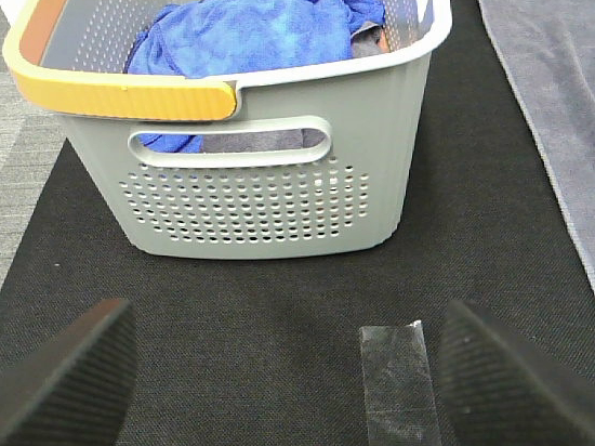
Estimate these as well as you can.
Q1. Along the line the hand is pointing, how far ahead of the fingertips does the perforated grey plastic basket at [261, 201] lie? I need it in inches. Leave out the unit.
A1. 9.4

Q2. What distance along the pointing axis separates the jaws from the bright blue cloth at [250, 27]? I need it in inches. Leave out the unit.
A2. 16.1

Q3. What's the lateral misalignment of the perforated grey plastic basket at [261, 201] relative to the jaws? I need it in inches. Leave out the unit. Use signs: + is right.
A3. -0.6

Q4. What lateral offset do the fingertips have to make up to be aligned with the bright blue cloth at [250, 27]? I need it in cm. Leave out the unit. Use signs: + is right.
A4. -3.0

